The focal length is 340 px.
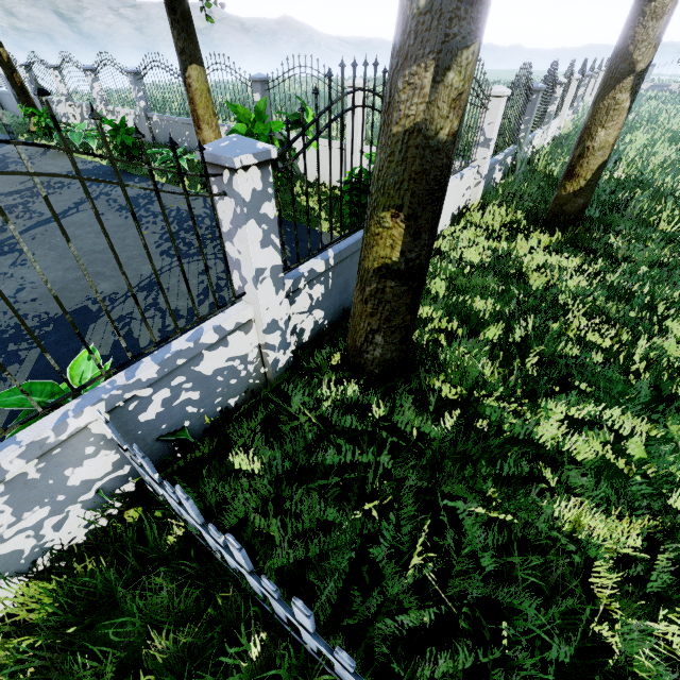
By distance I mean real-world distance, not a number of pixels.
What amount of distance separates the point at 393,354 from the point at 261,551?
6.73 feet

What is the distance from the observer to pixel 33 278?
602 cm

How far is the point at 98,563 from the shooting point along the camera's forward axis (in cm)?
258

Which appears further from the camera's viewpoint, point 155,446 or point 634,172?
point 634,172

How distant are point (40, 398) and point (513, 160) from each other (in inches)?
448

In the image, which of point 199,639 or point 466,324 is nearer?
point 199,639

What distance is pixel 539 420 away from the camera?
3.27 m

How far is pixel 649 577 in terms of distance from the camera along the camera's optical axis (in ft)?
8.45

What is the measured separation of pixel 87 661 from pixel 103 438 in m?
1.35

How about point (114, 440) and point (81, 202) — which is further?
point (81, 202)

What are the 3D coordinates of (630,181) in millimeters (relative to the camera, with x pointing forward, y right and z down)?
(8602, 7352, -4019)

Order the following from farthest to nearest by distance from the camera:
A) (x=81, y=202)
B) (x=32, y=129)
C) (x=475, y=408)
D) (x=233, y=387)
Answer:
(x=32, y=129)
(x=81, y=202)
(x=475, y=408)
(x=233, y=387)

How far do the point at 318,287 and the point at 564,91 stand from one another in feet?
47.1

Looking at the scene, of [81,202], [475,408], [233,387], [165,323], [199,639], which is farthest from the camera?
[81,202]

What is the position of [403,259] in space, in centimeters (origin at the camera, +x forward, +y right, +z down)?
(288, 54, -68)

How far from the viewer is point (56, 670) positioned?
7.41 feet

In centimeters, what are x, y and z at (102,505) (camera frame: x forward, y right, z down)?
(278, -194, 135)

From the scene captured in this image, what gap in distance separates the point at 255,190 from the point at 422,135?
130 centimetres

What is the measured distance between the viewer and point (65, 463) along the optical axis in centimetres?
239

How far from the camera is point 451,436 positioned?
3143 millimetres

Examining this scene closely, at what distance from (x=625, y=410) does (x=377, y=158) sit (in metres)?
3.42

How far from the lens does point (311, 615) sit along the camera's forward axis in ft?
5.05

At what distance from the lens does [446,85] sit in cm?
222
